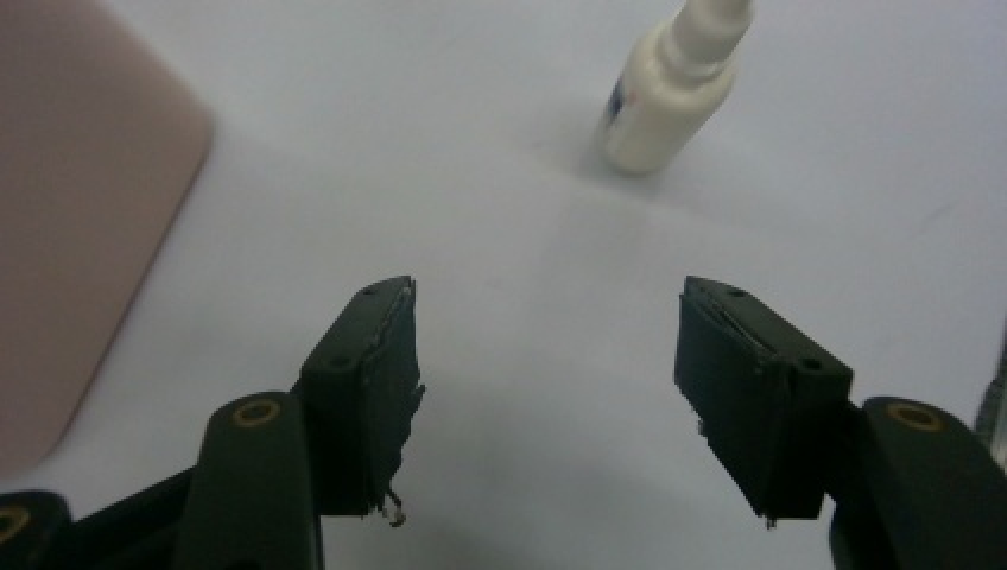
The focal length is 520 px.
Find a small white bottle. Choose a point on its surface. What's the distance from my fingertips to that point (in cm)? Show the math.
Where the fingertips would meet: pixel (543, 314), depth ≈ 11.2 cm
Small white bottle: pixel (666, 93), depth ≈ 14.0 cm
Ahead = object depth - fingertip depth = 14.0 - 11.2 = 2.8 cm
Right of the fingertips ≈ 3.6 cm
Down from the fingertips ≈ -5.8 cm
Distance = √(ahead² + right² + down²) = √(2.8² + 3.6² + (-5.8)²) = 7.4 cm
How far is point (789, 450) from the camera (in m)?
0.07
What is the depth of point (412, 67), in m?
0.20
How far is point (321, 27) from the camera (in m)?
0.20
